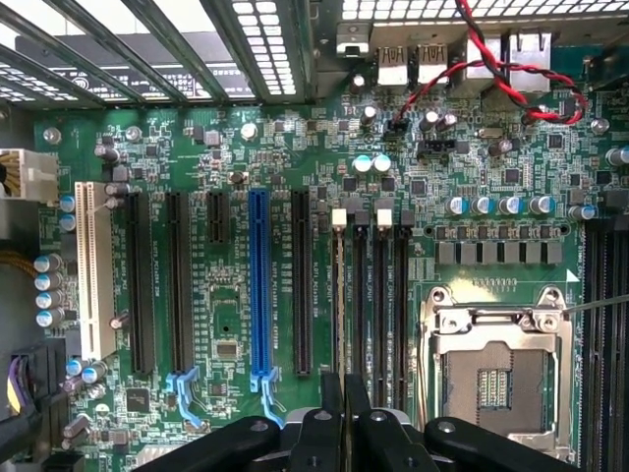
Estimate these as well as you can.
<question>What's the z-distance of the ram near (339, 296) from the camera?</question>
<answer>19.2 centimeters</answer>
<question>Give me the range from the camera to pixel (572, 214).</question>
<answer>18.9 centimeters</answer>
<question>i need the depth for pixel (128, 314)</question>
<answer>19.3 centimeters</answer>
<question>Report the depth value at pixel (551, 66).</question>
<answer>17.8 centimeters</answer>
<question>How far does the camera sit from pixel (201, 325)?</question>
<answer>19.8 centimeters</answer>
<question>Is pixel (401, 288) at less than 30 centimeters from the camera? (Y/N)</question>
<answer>Y</answer>
